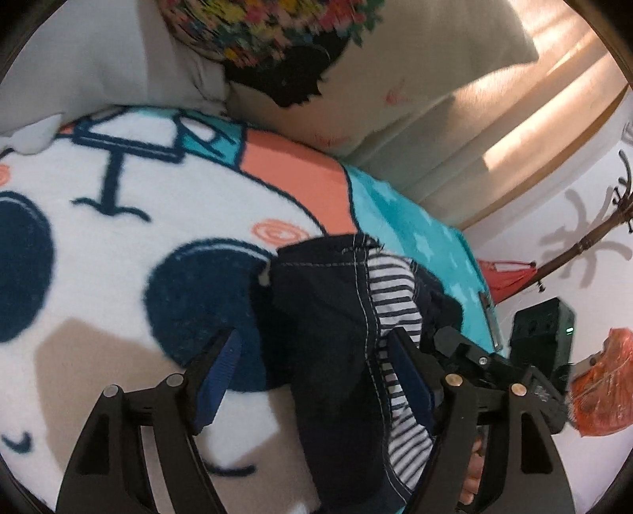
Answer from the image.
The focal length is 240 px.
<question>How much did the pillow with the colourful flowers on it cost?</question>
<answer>I can't tell its price from the photo.</answer>
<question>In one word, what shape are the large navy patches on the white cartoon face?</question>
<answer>Round</answer>
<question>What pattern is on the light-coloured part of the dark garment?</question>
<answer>Dark and white stripes</answer>
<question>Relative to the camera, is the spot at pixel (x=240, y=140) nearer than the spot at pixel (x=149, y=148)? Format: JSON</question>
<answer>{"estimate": false}</answer>
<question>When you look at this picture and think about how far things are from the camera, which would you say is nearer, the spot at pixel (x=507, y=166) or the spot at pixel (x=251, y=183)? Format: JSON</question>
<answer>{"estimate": "spot at pixel (x=251, y=183)"}</answer>
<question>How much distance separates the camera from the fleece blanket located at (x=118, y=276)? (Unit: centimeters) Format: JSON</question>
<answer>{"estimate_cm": 9.1}</answer>
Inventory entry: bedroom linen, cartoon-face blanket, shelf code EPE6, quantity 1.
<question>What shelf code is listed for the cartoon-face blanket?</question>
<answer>Shelf code EPE6</answer>
